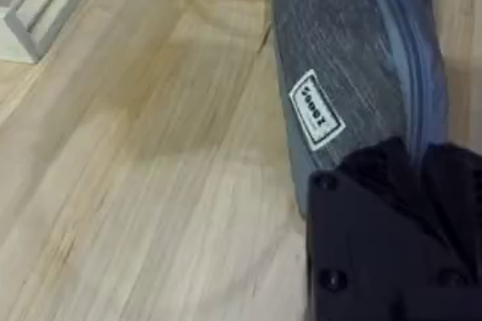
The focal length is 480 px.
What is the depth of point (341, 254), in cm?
10.8
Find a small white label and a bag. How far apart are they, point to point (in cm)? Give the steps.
Small white label: pixel (321, 124), depth ≈ 22.9 cm
Bag: pixel (360, 64), depth ≈ 21.3 cm
Offset in the image plane ≈ 3.1 cm
Depth offset = 22.9 − 21.3 = 1.6 cm
Straight-line distance = √(offset in the image plane² + depth offset²) = √(3.1² + 1.6²) = 3.5 cm
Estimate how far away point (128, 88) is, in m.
0.31
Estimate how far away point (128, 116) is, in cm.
29.5
